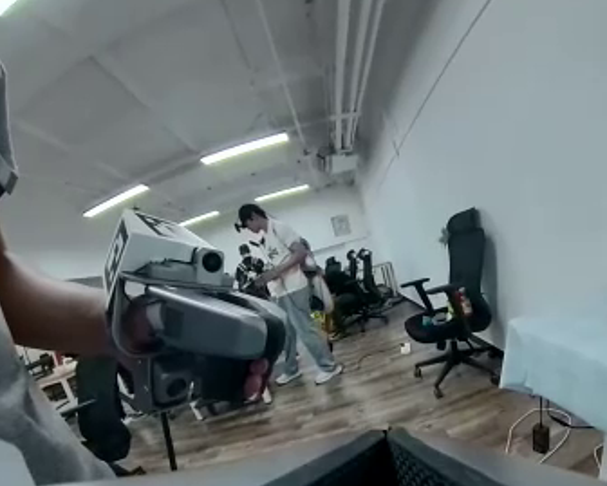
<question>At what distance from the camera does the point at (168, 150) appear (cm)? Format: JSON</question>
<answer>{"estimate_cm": 416.4}</answer>
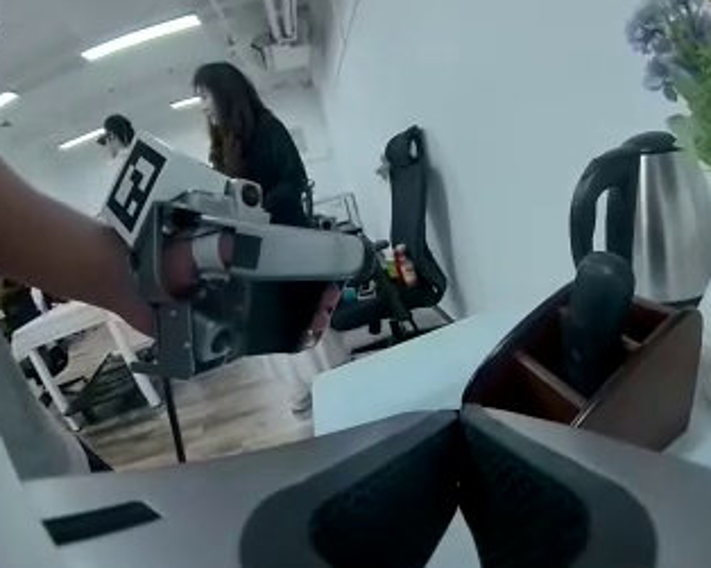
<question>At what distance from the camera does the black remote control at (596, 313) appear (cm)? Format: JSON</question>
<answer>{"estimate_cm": 17.4}</answer>
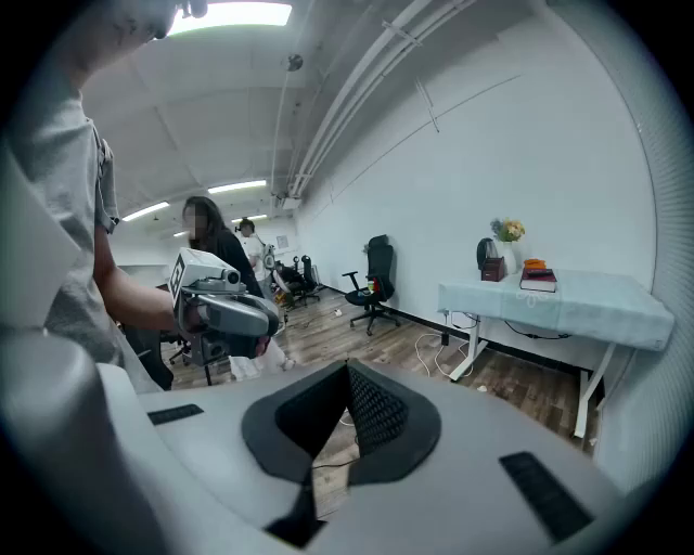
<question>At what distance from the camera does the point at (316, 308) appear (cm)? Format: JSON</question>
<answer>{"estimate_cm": 322.9}</answer>
